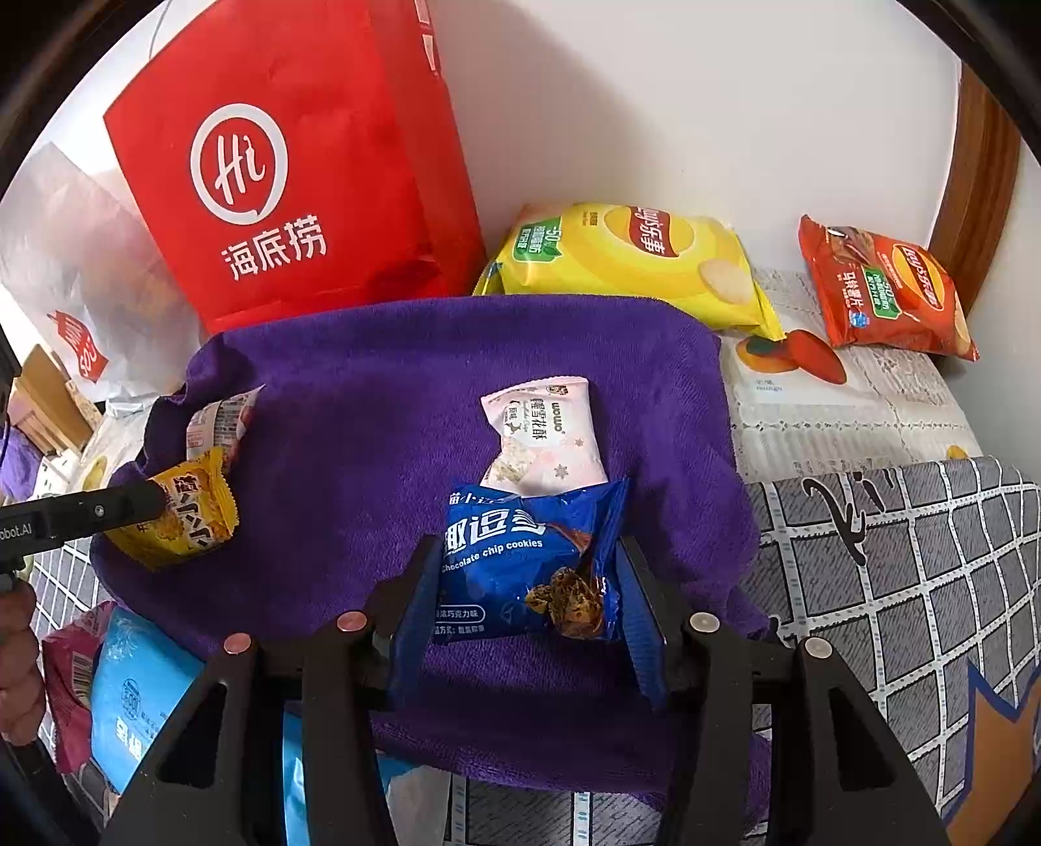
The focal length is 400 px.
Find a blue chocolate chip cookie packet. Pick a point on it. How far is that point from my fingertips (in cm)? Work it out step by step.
Where the fingertips would meet: pixel (532, 553), depth ~ 12.9 cm
Blue chocolate chip cookie packet: pixel (526, 565), depth ~ 10.4 cm
Forward = object depth - fingertip depth = 10.4 - 12.9 = -2.5 cm
Right of the fingertips ~ -0.2 cm
Down from the fingertips ~ -0.4 cm
Distance = sqrt(forward**2 + right**2 + down**2) = sqrt((-2.5)**2 + (-0.2)**2 + (-0.4)**2) = 2.5 cm
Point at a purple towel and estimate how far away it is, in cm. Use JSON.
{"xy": [366, 427], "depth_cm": 20.1}
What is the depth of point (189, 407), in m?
0.201
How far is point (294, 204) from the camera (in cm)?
16.9
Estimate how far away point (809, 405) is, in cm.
18.5
